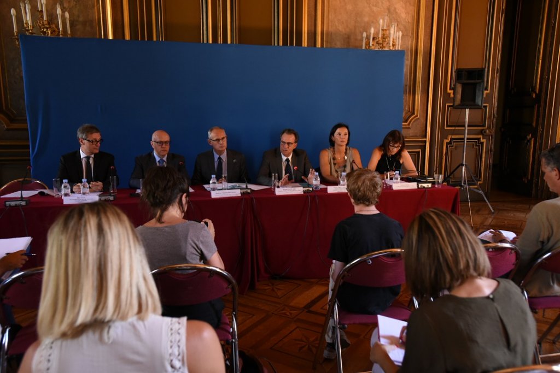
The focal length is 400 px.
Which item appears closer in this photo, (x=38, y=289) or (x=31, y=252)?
(x=38, y=289)

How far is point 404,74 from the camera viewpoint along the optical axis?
543 centimetres

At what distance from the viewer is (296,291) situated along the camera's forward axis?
2.90m

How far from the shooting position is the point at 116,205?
2.56 metres

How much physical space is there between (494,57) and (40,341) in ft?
20.8

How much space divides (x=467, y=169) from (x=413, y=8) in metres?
2.29

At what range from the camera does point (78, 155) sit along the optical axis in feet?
11.2

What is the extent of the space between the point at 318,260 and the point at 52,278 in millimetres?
2417

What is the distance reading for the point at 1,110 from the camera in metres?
4.30

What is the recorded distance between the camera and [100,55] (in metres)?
3.96

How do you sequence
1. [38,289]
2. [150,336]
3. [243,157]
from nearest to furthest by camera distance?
[150,336] < [38,289] < [243,157]

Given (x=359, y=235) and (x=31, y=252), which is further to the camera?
(x=31, y=252)

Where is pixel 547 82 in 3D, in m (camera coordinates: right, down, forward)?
(3.76, -1.46, 5.68)

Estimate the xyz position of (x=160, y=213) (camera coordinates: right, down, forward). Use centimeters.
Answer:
(-49, 11, 165)

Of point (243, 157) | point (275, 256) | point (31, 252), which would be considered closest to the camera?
point (31, 252)

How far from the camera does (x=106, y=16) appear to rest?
441 cm

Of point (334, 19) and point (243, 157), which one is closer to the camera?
point (243, 157)

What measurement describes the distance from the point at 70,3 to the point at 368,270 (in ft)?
14.4

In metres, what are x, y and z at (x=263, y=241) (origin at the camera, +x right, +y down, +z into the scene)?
(-0.12, 0.40, 2.93)

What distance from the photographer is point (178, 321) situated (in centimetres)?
84

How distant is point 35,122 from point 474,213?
5.16 metres

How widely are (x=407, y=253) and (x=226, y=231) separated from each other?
1913mm

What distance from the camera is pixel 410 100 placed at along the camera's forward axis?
559cm
